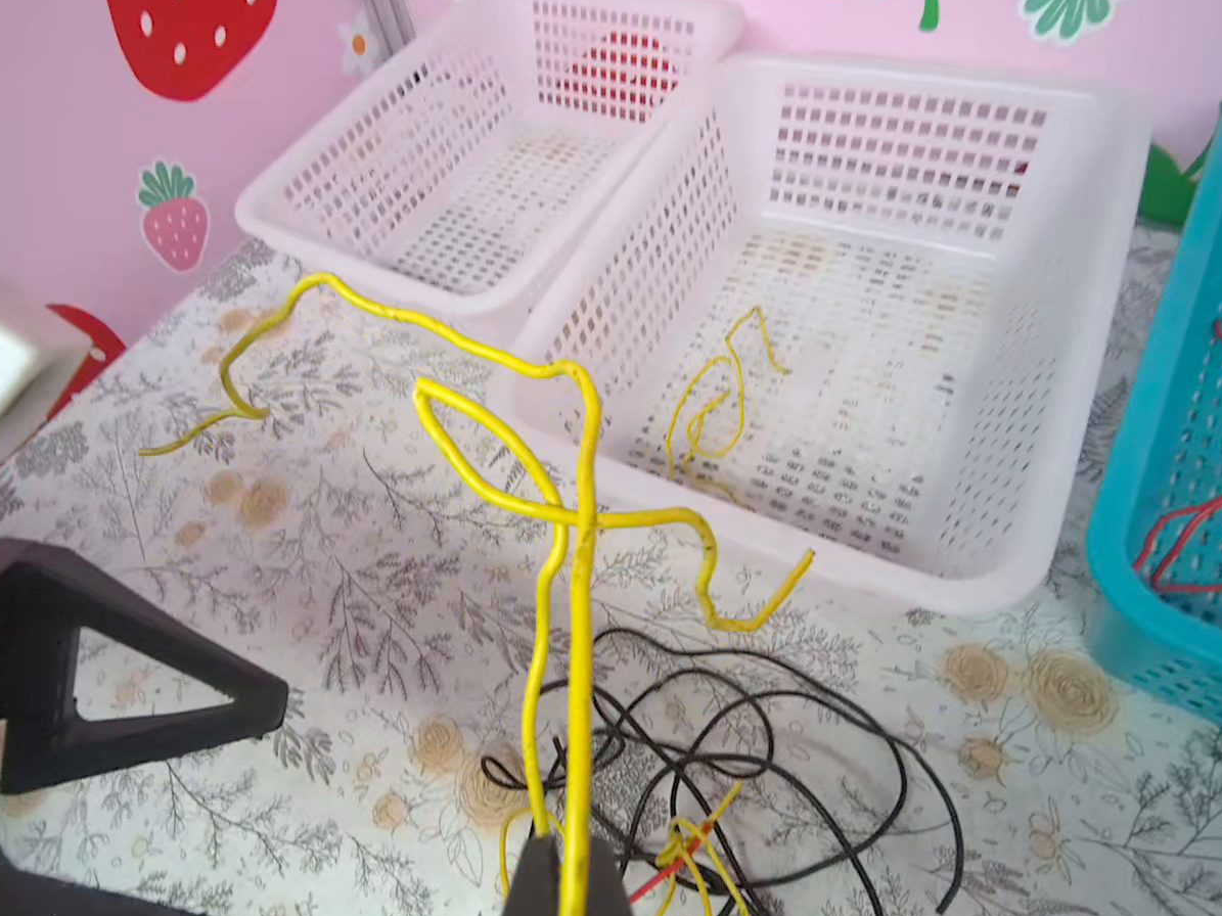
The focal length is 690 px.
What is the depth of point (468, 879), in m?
0.338
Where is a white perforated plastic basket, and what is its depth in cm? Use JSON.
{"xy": [904, 204], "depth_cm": 48.8}
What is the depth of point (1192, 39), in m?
0.425
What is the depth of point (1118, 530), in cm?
26.2
